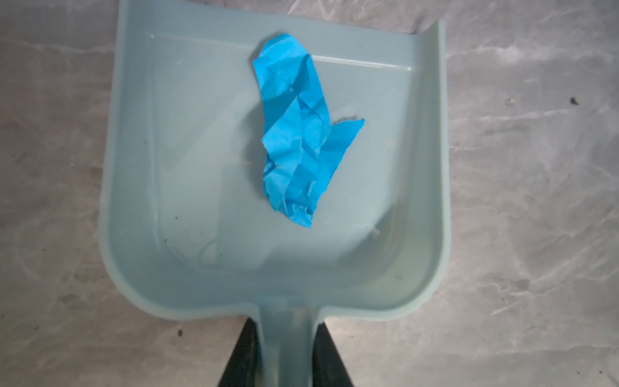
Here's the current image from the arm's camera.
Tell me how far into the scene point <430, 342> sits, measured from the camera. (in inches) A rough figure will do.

Approx. 5 inches.

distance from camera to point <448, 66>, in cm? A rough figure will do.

Approx. 13 centimetres.

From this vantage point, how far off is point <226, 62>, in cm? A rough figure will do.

Approx. 10 centimetres.

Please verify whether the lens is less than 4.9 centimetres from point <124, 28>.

No.

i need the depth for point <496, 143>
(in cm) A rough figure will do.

Approx. 14 centimetres.

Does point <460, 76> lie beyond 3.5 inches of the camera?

Yes.

